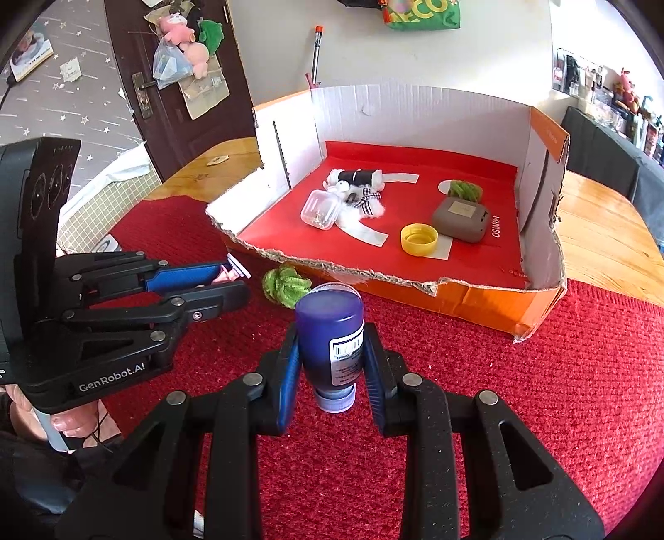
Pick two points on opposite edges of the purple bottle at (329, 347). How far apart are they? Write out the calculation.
Physical span ~ 2.7 cm
Opposite edges: (298, 350), (363, 345)
Span in the image = sqrt((363 - 298)**2 + (350 - 345)**2) = 65 px
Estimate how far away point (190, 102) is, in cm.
102.7
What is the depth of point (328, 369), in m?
0.097
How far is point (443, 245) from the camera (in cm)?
19.7
